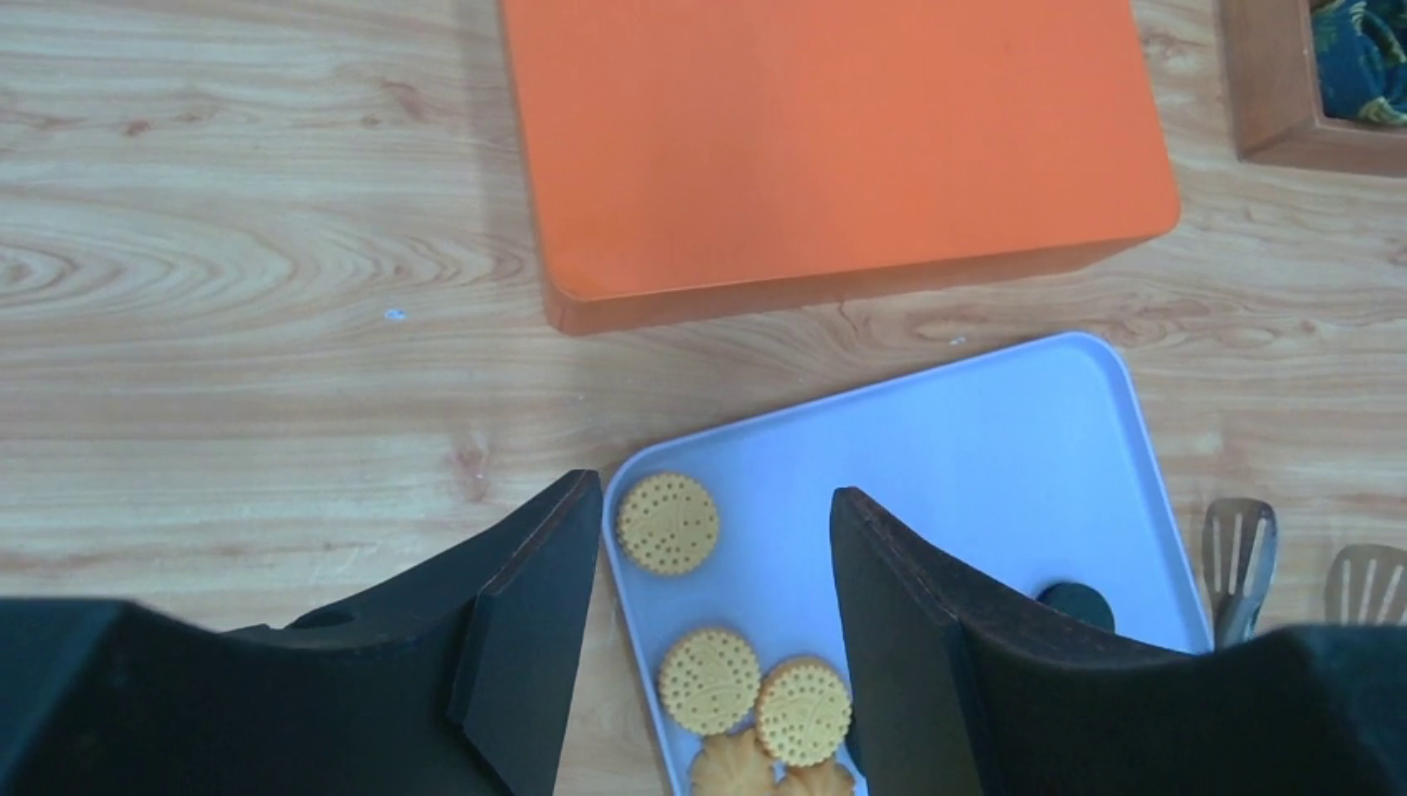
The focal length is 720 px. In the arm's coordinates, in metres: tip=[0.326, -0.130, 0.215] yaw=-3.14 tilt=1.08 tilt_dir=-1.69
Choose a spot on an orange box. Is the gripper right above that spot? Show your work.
Orange box: at (793, 153)
Where the gripper would land: (618, 519)
Gap right in the image ≈ 0.061 m
Gap up in the image ≈ 0.158 m
Image right, in the arm's axes = (cos(yaw), sin(yaw)) = (cos(-3.14), sin(-3.14)) = (-1.000, -0.002)
Image up, in the arm's axes = (-sin(yaw), cos(yaw)) = (0.002, -1.000)
Move = gap right × image right + gap up × image up = 0.061 × (-1.000, -0.002) + 0.158 × (0.002, -1.000) = (-0.061, -0.158) m
Goal = tip + move = (0.326, -0.130) + (-0.061, -0.158) = (0.265, -0.288) m
Distance to move = √((-0.061)² + (-0.158)²) = 0.169 m
Lined up (within 0.02 m)? 0.169 ≥ 0.02, so no
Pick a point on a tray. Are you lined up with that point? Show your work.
Tray: at (994, 443)
Where the gripper would land: (618, 519)
Gap right in the image ≈ 0.203 m
Gap up in the image ≈ 0.047 m
Image right, in the arm's axes = (cos(yaw), sin(yaw)) = (cos(-3.14), sin(-3.14)) = (-1.000, -0.002)
Image up, in the arm's axes = (-sin(yaw), cos(yaw)) = (0.002, -1.000)
Move = gap right × image right + gap up × image up = 0.203 × (-1.000, -0.002) + 0.047 × (0.002, -1.000) = (-0.203, -0.047) m
Goal = tip + move = (0.326, -0.130) + (-0.203, -0.047) = (0.123, -0.177) m
Distance to move = √((-0.203)² + (-0.047)²) = 0.208 m
Lined up (within 0.02 m)? 0.208 ≥ 0.02, so no
